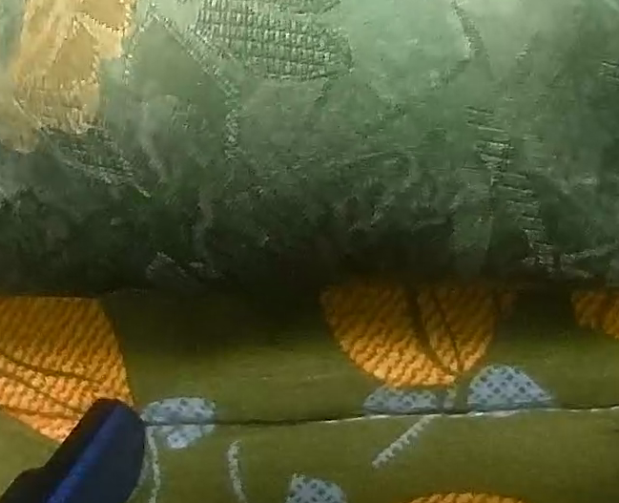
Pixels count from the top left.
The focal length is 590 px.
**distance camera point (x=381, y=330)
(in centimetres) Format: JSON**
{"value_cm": 11.4}

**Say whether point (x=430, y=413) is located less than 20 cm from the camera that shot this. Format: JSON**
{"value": true}

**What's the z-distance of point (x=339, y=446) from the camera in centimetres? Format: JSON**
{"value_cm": 11.0}

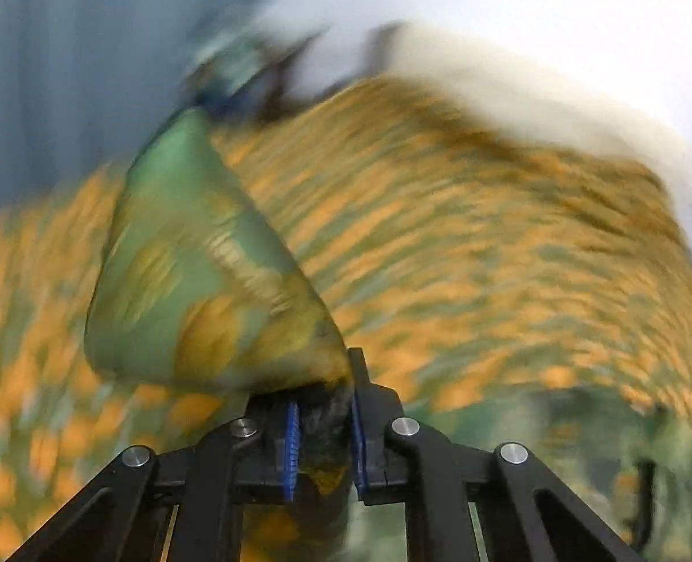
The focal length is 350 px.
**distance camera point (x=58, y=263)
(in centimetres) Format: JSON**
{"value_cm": 43.6}

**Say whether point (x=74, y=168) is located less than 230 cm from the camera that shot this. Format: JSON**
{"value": true}

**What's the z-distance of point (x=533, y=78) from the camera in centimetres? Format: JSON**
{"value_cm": 131.1}

